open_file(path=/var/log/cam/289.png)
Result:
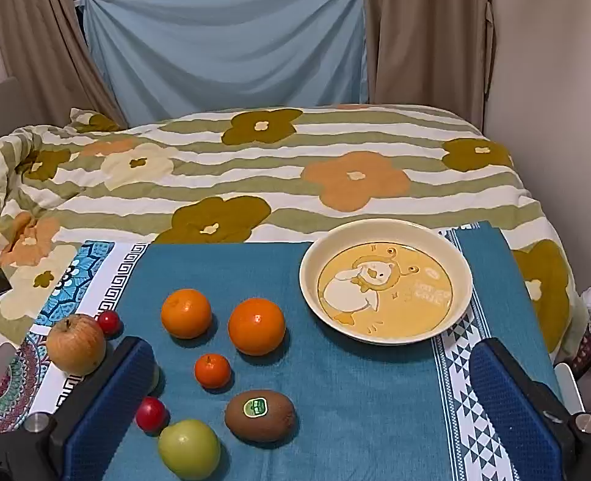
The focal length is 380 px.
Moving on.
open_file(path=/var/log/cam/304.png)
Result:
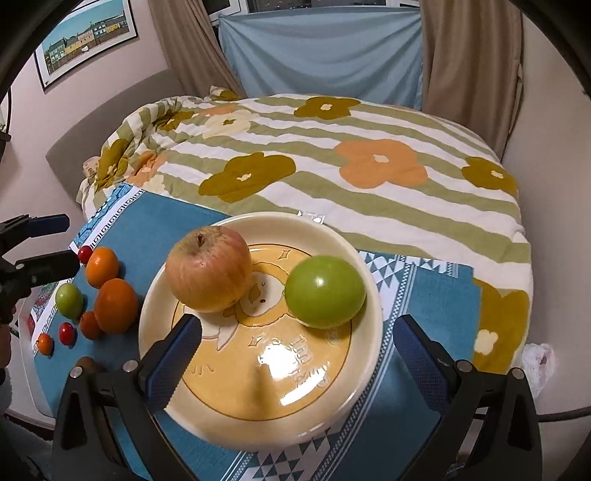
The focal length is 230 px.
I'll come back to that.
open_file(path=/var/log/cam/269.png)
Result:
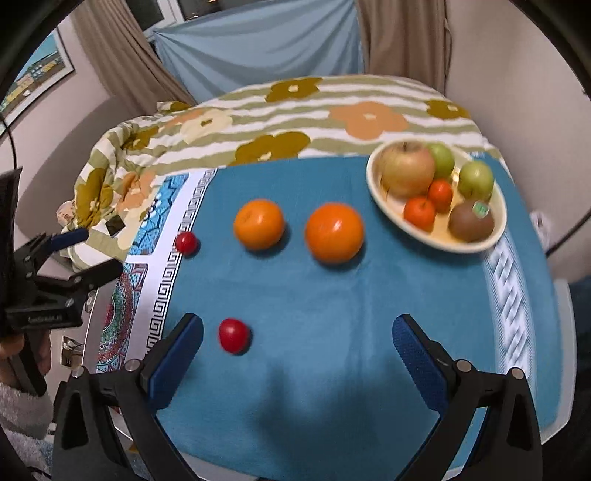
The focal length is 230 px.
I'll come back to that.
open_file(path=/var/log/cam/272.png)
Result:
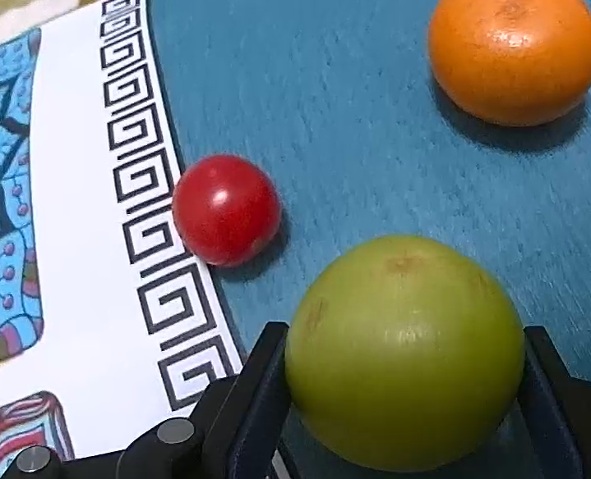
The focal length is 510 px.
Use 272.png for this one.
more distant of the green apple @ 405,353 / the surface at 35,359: surface at 35,359
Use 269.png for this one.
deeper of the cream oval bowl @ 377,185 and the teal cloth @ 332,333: cream oval bowl
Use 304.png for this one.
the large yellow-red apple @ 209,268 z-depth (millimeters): 146
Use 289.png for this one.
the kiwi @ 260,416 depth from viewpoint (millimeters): 293
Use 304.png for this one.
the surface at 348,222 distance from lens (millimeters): 494
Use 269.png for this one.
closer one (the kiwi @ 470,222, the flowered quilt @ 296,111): kiwi
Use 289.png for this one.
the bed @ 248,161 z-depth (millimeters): 1111
